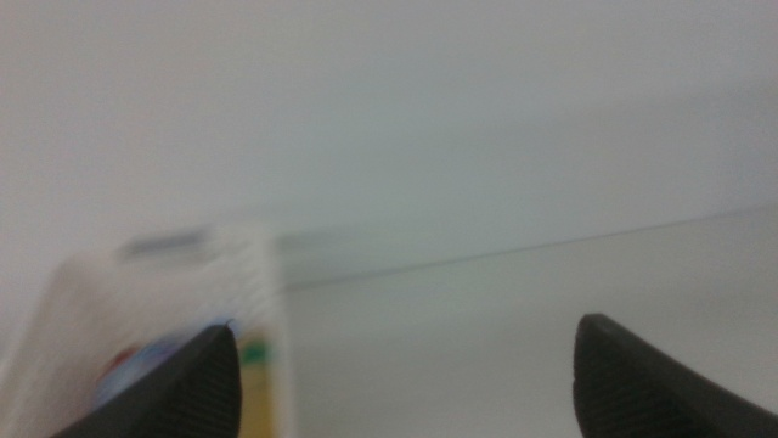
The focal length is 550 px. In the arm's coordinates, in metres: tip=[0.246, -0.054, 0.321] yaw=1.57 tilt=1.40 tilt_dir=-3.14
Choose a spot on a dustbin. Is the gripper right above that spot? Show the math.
Dustbin: pixel (170, 292)
Going straight down, the gripper lands: below the image
Error right in the image ≈ -0.217 m
Error up in the image ≈ 0.316 m
Image right, in the arm's axes = (cos(yaw), sin(yaw)) = (cos(1.57), sin(1.57)) = (0.001, 1.000)
Image up, in the arm's axes = (-sin(yaw), cos(yaw)) = (-1.000, 0.001)
Move = error right * image right + error up * image up = -0.217 * (0.001, 1.000) + 0.316 * (-1.000, 0.001) = (-0.316, -0.217) m
Goal = tip + move = (0.246, -0.054) + (-0.316, -0.217) = (-0.070, -0.271) m
Length of the move = sqrt((-0.316)^2 + (-0.217)^2) = 0.383 m
Lined up (within 0.02 m)? 0.383 >= 0.02, so no
